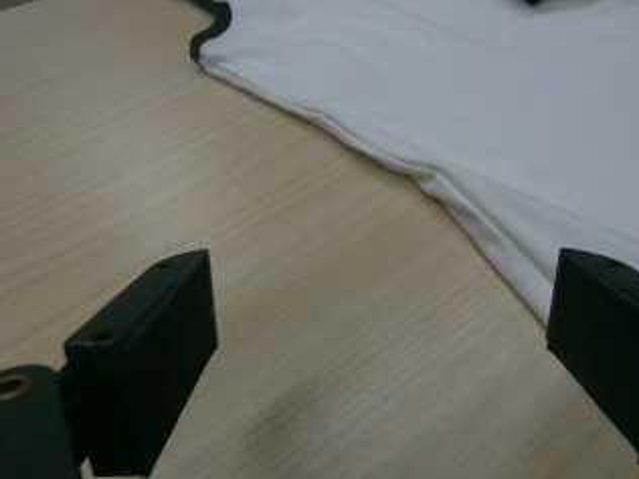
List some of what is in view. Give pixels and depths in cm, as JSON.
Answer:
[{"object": "white cloth", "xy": [575, 120], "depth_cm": 17.2}]

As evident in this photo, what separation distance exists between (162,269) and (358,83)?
16.2 centimetres

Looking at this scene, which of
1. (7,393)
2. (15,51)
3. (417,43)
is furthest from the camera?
(15,51)

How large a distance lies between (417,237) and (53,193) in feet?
0.53

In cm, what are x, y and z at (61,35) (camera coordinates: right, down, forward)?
(-18.7, -14.9, 32.8)

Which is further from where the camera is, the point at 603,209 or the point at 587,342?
the point at 603,209

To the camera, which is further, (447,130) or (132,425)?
(447,130)

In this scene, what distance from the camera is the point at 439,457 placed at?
101mm

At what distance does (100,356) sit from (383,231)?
0.344 feet

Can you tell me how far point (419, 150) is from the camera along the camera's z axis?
0.575ft

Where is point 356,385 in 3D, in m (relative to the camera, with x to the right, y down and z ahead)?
(0.010, 0.039, 0.117)

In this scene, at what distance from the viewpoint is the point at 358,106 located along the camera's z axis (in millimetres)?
204

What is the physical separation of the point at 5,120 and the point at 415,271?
0.812ft

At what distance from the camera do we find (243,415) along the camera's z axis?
0.12 m

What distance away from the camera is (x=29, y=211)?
0.19 meters

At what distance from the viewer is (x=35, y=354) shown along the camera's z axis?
0.14 meters

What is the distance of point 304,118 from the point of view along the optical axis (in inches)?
8.17

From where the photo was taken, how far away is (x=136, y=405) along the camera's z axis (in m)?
0.07
